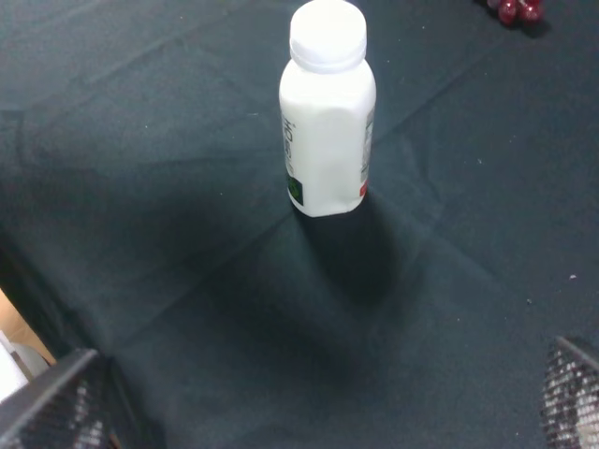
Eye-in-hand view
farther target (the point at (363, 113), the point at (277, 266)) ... the point at (277, 266)
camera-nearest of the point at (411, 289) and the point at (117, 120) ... the point at (411, 289)
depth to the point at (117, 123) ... 469mm
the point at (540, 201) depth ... 421mm
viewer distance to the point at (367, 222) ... 414mm
